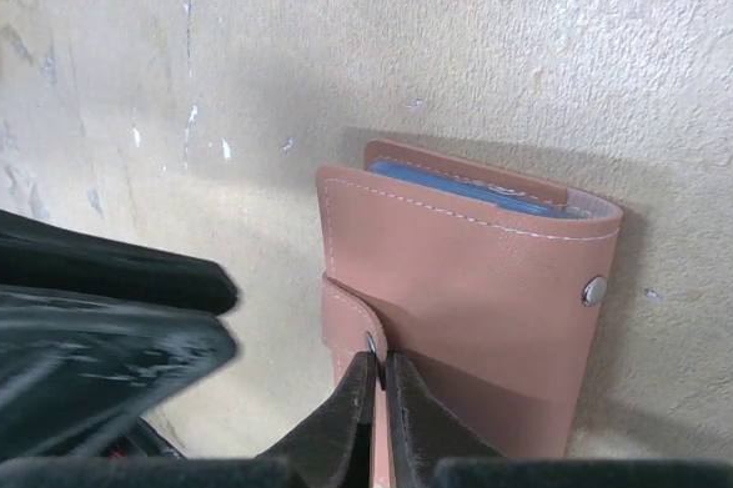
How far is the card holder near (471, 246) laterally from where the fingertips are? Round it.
In the left-right direction, the card holder near (471, 246) is displaced from the claw by 0.02 m to the right.
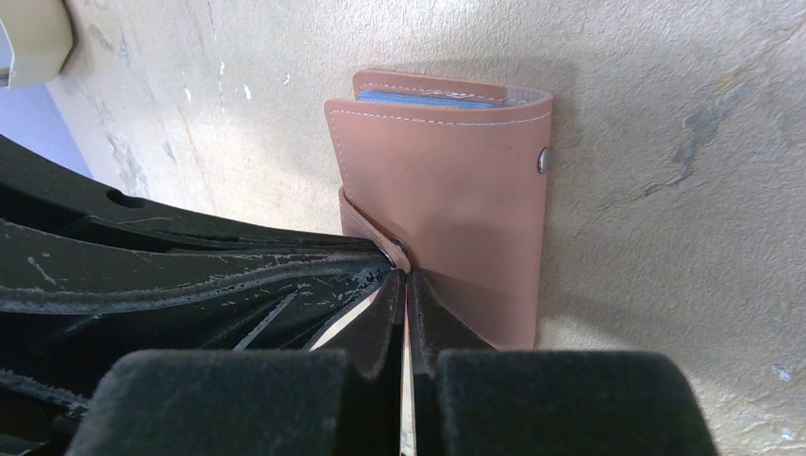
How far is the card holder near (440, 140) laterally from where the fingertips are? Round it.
In the left-right direction, the card holder near (440, 140) is displaced from the claw by 0.01 m to the right.
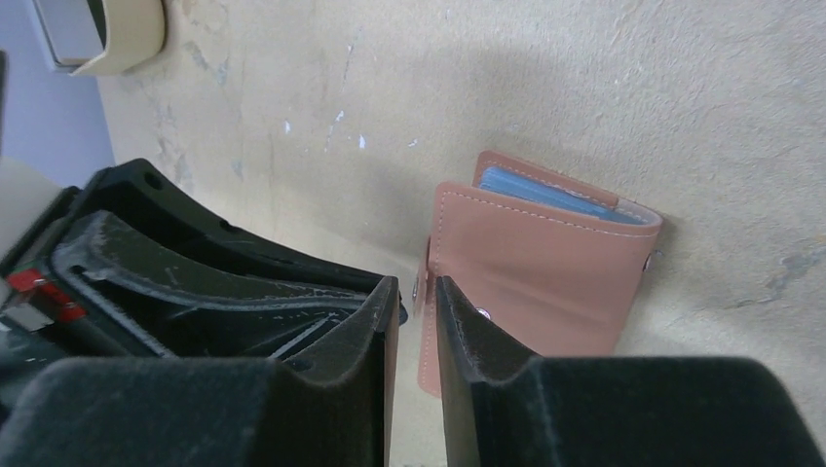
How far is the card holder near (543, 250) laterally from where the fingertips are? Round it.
In the left-right direction, the card holder near (543, 250) is displaced from the claw by 0.05 m to the right.
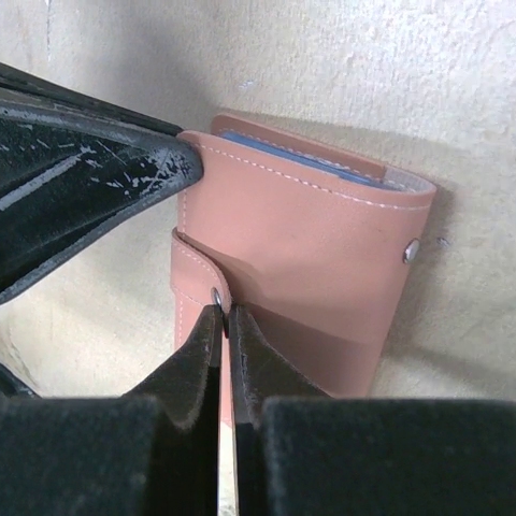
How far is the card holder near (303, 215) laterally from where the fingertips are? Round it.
In the left-right direction, the card holder is displaced from the claw by 0.02 m to the right.
